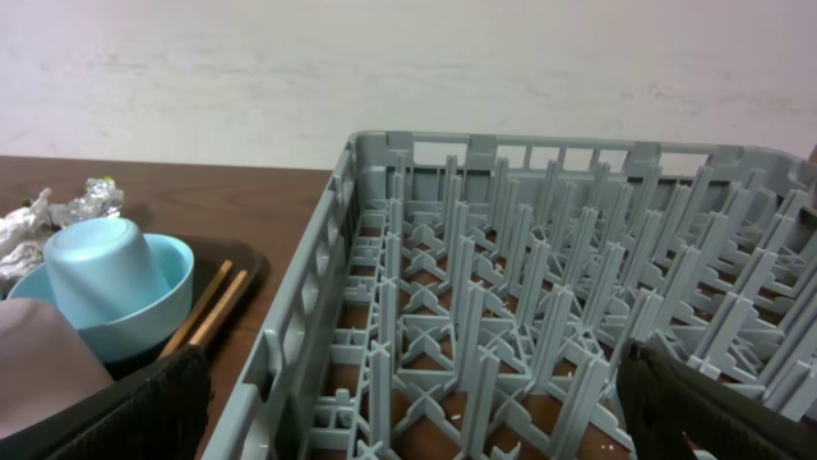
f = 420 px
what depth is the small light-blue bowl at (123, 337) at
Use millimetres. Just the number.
279
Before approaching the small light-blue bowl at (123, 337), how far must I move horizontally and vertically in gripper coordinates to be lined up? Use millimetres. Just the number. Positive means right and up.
(-193, -113)
